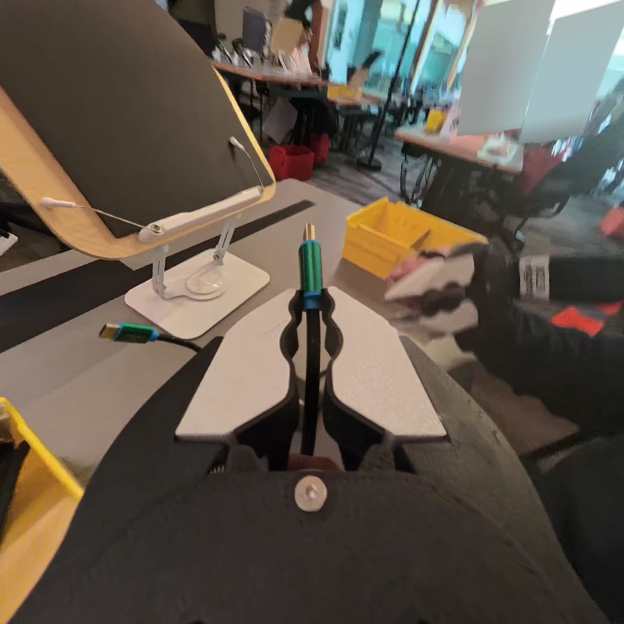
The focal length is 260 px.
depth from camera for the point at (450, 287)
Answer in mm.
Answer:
~236 millimeters
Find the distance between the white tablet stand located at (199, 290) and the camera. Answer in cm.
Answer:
~47.9 centimeters
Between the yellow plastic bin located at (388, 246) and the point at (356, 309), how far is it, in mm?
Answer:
~487 millimeters
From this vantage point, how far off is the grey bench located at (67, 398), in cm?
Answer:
~32.7 centimeters
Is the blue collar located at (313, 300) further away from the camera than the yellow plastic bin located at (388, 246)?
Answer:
no
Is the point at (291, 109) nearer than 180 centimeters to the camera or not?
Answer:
no
